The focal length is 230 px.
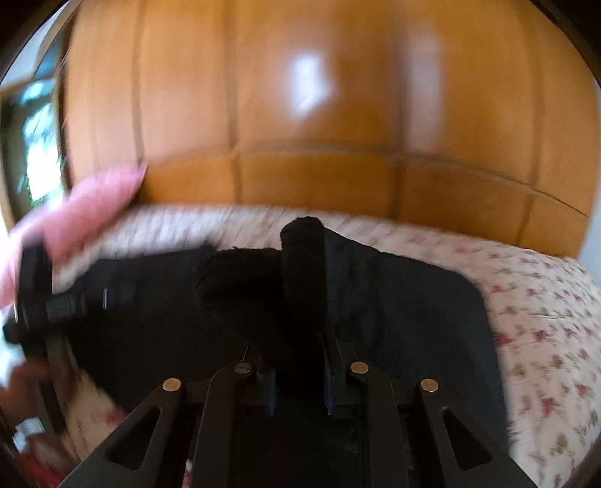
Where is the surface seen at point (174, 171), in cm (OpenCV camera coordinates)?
(-35.7, -25.2, 56.9)

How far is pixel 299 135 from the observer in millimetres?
453

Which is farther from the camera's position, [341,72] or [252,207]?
[252,207]

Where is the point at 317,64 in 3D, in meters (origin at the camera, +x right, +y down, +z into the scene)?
(0.043, -0.411, 0.357)

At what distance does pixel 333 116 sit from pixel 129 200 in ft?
2.179

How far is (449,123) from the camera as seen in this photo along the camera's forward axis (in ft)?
1.134

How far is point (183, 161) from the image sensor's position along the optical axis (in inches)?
21.53

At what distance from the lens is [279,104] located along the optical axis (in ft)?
1.395

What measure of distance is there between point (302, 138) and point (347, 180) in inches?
5.35

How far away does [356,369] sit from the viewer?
2.90 inches

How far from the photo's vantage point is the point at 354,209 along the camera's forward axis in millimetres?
506

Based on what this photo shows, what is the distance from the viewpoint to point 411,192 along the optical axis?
0.451 meters

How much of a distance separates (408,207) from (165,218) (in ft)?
1.989

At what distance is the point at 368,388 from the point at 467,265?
0.386m

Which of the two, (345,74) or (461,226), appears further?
(461,226)

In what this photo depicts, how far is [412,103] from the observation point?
0.351 metres

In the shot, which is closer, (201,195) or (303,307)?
(303,307)
